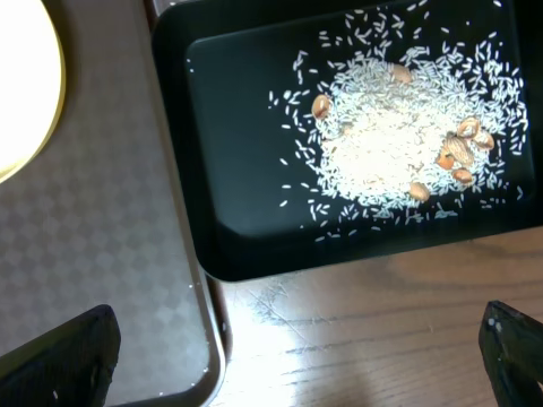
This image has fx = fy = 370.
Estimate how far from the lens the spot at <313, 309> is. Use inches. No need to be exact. 12in.
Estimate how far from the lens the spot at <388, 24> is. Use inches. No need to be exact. 10in.
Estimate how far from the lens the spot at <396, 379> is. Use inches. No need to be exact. 12in.
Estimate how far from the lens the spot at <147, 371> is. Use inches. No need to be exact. 12in.
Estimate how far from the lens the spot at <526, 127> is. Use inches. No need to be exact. 11in.
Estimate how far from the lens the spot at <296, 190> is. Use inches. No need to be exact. 11in.
